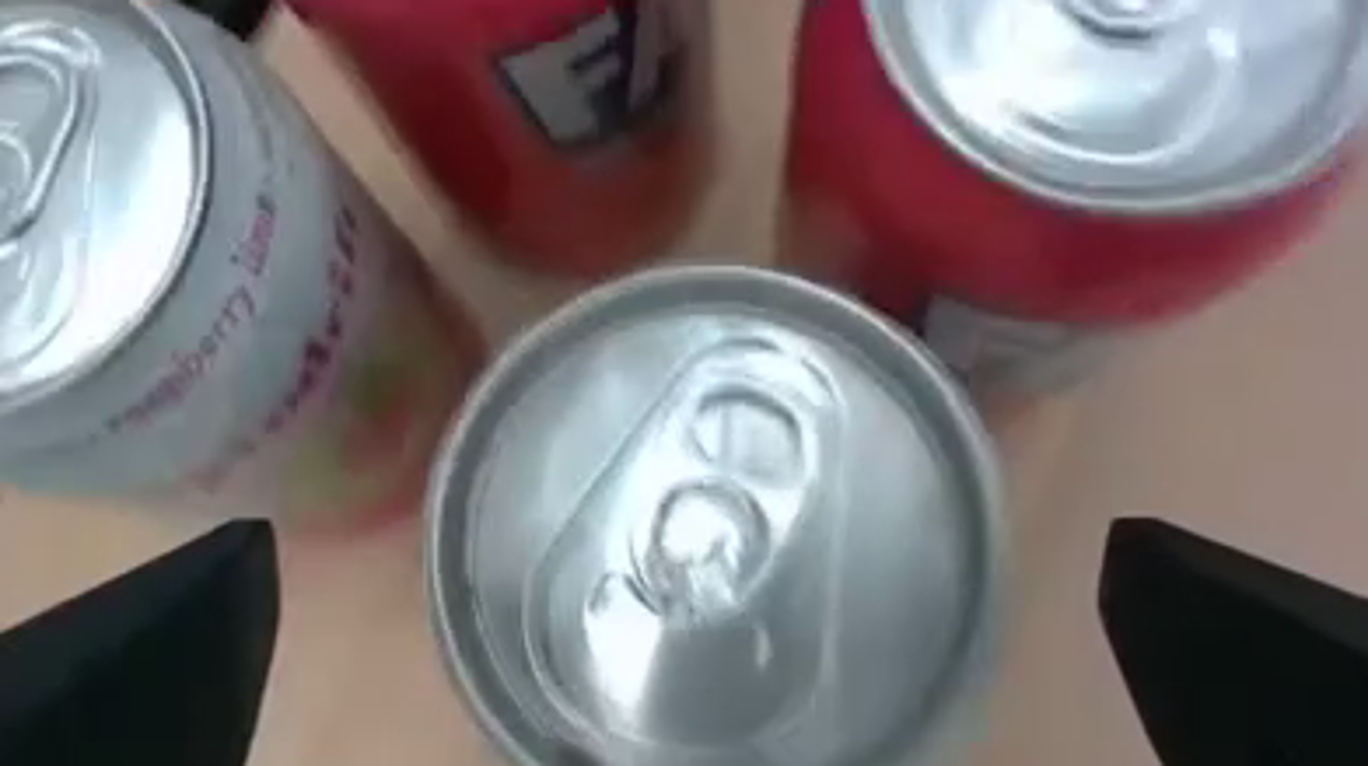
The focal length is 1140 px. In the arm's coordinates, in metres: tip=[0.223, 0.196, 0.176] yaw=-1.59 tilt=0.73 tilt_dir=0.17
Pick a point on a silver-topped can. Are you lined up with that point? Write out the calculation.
Silver-topped can: pixel (708, 547)
Spot straight below the gripper: (692, 575)
Error right in the picture ≈ 0.002 m
Error up in the picture ≈ 0.003 m
Picture right, in the arm's axes = (cos(yaw), sin(yaw)) = (cos(-1.59), sin(-1.59)) = (-0.019, -1.000)
Picture up, in the arm's axes = (-sin(yaw), cos(yaw)) = (1.000, -0.019)
Move = error right × picture right + error up × picture up = 0.002 × (-0.019, -1.000) + 0.003 × (1.000, -0.019) = (0.003, -0.002) m
Goal = tip + move = (0.223, 0.196) + (0.003, -0.002) = (0.226, 0.194) m
Length of the move = √(0.003² + (-0.002)²) = 0.004 m
Lined up (within 0.02 m)? 0.004 < 0.02, so yes
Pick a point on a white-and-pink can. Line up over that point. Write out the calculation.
White-and-pink can: pixel (19, 225)
Spot straight below the gripper: (692, 575)
Error right in the picture ≈ -0.067 m
Error up in the picture ≈ 0.035 m
Picture right, in the arm's axes = (cos(yaw), sin(yaw)) = (cos(-1.59), sin(-1.59)) = (-0.019, -1.000)
Picture up, in the arm's axes = (-sin(yaw), cos(yaw)) = (1.000, -0.019)
Move = error right × picture right + error up × picture up = -0.067 × (-0.019, -1.000) + 0.035 × (1.000, -0.019) = (0.036, 0.066) m
Goal = tip + move = (0.223, 0.196) + (0.036, 0.066) = (0.259, 0.262) m
Length of the move = √(0.036² + 0.066²) = 0.075 m
Already lined up (within 0.02 m)? 0.075 ≥ 0.02, so no
